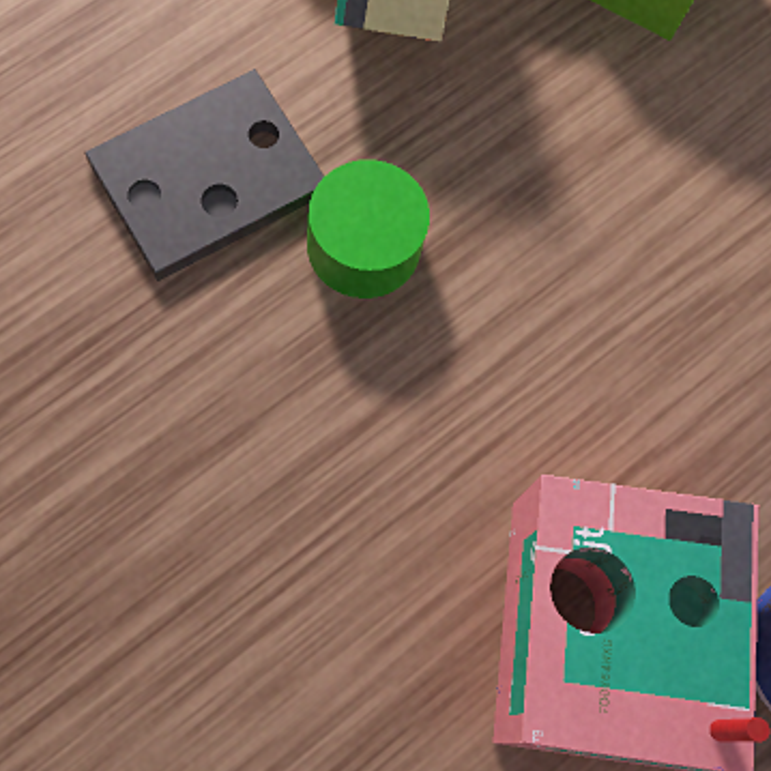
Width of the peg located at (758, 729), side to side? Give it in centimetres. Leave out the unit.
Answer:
0.7
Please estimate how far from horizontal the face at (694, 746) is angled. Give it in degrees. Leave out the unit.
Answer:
0
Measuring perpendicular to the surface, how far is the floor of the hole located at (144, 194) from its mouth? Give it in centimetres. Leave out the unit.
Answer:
0.3
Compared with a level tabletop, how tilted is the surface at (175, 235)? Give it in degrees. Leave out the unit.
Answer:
0
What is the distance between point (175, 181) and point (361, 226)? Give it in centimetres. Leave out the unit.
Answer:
8.7
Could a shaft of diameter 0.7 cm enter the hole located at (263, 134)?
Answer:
yes
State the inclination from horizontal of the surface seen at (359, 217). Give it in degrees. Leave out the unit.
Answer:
0
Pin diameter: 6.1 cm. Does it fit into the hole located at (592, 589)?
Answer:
no
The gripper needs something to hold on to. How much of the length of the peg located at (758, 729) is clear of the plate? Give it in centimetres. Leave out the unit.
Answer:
3.2
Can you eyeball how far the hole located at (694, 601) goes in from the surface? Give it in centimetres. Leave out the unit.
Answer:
1.7
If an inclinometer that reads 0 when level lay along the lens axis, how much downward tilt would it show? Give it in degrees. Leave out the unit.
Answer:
72
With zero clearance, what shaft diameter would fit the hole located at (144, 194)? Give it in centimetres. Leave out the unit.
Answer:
1.4
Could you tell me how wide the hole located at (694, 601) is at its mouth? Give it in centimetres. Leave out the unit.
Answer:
1.8
